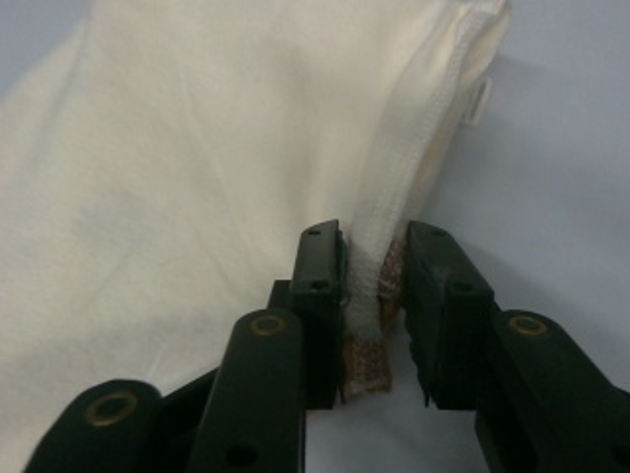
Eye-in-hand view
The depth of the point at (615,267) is 11.2 centimeters.
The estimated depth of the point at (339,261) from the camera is 9.2 centimeters.
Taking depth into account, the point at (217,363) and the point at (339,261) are 4.2 centimeters apart.
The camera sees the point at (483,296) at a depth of 7.1 centimeters.
